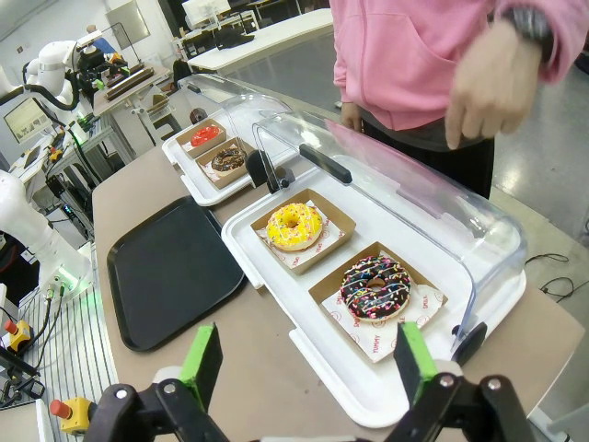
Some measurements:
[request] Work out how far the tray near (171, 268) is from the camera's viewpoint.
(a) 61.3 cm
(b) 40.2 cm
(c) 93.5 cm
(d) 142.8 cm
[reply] (a)
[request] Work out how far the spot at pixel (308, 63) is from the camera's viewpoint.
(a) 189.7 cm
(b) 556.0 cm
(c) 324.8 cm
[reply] (c)
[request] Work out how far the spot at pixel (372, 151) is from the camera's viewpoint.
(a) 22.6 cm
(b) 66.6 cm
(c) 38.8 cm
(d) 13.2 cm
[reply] (c)
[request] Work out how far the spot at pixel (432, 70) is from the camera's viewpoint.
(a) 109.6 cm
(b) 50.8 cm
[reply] (b)
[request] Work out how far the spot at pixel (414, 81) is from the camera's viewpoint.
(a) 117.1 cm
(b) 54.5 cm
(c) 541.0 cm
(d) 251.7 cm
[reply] (b)
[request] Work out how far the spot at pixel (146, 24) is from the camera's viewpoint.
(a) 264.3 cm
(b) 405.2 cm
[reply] (b)
